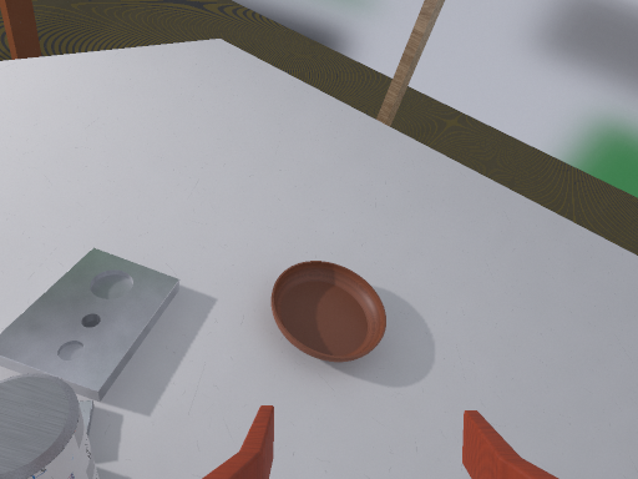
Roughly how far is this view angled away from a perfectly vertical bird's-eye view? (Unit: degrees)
51 deg
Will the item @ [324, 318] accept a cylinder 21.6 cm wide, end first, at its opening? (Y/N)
N
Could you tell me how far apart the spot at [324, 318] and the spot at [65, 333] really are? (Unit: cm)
25.3 cm
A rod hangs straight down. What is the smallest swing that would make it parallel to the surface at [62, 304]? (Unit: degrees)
90 deg
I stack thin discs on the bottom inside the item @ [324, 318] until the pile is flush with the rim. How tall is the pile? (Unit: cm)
2.2 cm
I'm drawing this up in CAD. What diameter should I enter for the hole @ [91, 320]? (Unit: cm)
1.5 cm
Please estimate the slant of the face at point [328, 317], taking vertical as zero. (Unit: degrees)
90 deg
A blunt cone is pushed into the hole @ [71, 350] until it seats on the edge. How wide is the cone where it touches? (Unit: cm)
1.9 cm
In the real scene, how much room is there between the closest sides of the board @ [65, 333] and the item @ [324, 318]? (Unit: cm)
9.9 cm
